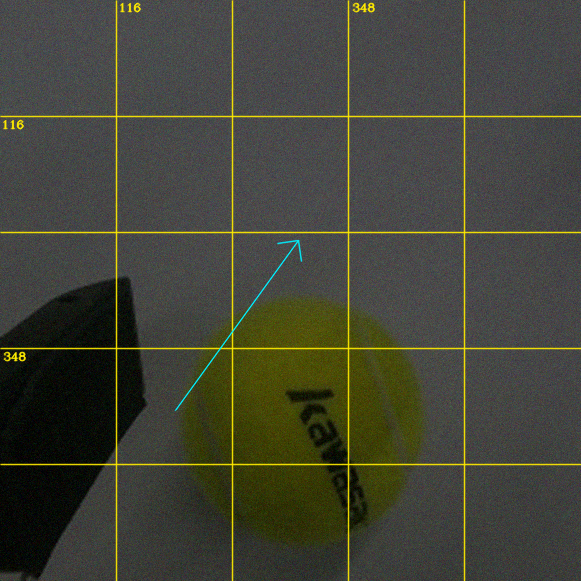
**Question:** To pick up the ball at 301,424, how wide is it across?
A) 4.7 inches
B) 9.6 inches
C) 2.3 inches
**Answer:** C)

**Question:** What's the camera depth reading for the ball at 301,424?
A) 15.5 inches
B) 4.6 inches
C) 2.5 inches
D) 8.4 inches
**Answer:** B)

